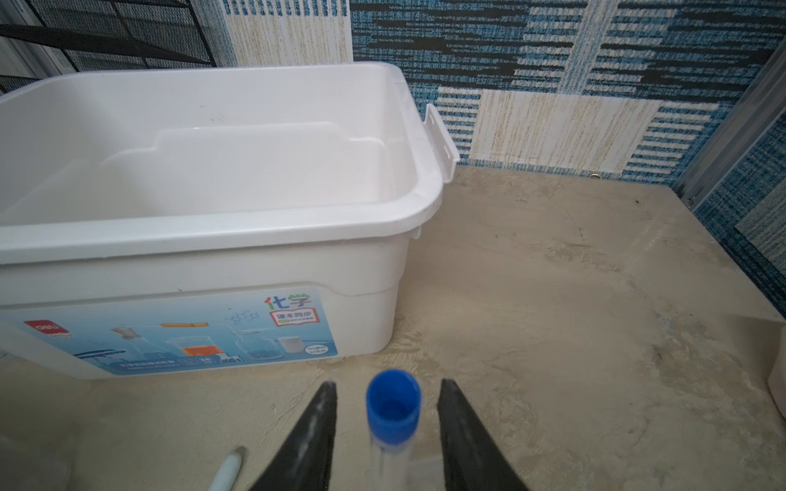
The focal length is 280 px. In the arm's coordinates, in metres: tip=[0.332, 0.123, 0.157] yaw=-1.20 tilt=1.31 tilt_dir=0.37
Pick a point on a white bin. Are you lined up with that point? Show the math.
White bin: pixel (217, 203)
Spot straight below the gripper: (385, 400)
Offset right in the image: about -0.212 m
Offset up in the image: about 0.255 m
Image right, in the arm's axes = (cos(yaw), sin(yaw)) = (cos(-1.20), sin(-1.20)) = (0.362, -0.932)
Image up, in the arm's axes = (-sin(yaw), cos(yaw)) = (0.932, 0.362)
Move = offset right * image right + offset up * image up = -0.212 * (0.362, -0.932) + 0.255 * (0.932, 0.362) = (0.161, 0.290) m
Goal = tip + move = (0.332, 0.123) + (0.161, 0.290) = (0.493, 0.413) m
Length of the move = sqrt(0.161^2 + 0.290^2) = 0.332 m
Lined up (within 0.02 m)? 0.332 >= 0.02, so no
